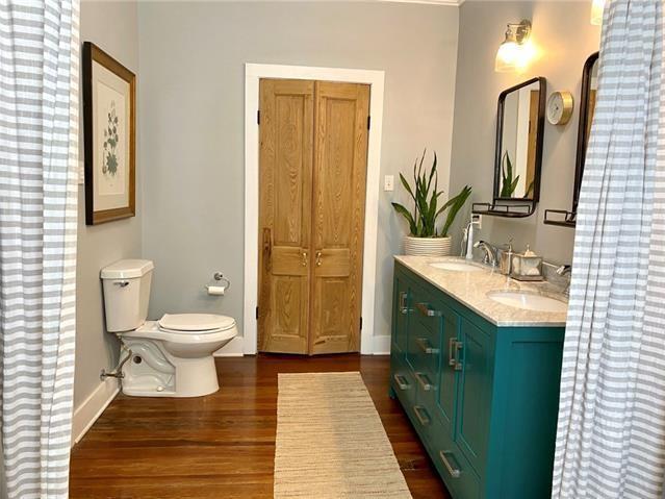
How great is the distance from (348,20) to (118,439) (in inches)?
118

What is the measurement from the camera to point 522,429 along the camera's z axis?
5.20ft

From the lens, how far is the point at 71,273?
3.85 ft

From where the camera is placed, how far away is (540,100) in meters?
2.35

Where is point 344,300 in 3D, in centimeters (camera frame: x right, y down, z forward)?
(10, 39, 363)

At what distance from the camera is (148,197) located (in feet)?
11.0

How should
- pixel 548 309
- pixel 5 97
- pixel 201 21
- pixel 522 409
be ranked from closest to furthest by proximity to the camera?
1. pixel 5 97
2. pixel 522 409
3. pixel 548 309
4. pixel 201 21

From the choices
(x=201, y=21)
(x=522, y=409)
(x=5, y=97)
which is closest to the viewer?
(x=5, y=97)

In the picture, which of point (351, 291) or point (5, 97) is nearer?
point (5, 97)

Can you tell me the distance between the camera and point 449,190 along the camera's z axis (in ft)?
12.0

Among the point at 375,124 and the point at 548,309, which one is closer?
the point at 548,309

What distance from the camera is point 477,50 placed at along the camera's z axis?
3187 millimetres

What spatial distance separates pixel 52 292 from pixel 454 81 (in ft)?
10.5

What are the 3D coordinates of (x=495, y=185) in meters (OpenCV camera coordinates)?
(0.96, -0.37, 2.80)

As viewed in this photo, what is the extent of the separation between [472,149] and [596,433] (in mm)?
2215

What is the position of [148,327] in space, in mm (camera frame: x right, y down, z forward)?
(-1114, 472, 2872)

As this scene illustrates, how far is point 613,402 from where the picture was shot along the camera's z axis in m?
1.35

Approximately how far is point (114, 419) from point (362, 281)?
74.1 inches

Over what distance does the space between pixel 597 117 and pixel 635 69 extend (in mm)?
149

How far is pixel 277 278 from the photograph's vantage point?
11.7 feet

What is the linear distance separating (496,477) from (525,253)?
3.60 ft

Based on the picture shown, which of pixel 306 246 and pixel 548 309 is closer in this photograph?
pixel 548 309

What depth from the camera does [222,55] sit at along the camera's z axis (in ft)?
10.9
